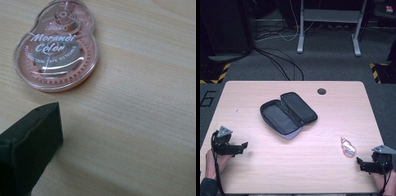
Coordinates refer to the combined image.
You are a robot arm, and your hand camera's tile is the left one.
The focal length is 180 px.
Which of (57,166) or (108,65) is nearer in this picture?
(57,166)

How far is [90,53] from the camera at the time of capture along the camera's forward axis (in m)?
0.119

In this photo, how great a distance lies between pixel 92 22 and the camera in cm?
13.5

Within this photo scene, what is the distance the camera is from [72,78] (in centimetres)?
11.4

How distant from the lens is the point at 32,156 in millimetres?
67

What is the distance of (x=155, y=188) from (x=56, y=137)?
5.4 cm

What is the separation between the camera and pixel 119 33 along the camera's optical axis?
0.135 m

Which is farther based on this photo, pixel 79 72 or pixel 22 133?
pixel 79 72

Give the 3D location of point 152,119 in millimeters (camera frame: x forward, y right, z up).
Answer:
(102, 31, -13)

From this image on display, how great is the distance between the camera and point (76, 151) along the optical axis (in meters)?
0.101

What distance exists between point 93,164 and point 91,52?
0.225 feet

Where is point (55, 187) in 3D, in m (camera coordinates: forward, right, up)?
(0.094, -0.021, -0.044)

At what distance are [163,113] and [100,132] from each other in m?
0.038

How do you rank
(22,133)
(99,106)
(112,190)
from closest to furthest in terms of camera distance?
(22,133), (112,190), (99,106)

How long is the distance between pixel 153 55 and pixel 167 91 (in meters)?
0.029

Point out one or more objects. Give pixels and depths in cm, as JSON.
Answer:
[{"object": "tape", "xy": [57, 50], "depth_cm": 11.6}]

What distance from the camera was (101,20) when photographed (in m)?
0.144

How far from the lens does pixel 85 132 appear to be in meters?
0.105
